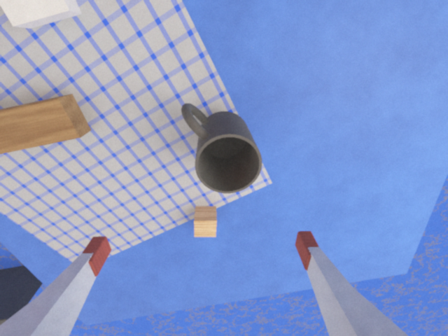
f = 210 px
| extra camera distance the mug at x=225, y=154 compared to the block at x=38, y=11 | 11 cm. |
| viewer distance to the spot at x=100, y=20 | 22 cm. |
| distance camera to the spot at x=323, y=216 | 39 cm. |
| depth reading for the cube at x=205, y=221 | 33 cm. |
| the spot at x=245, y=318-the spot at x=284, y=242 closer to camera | The spot at x=284, y=242. |
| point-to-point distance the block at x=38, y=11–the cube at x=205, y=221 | 30 cm. |
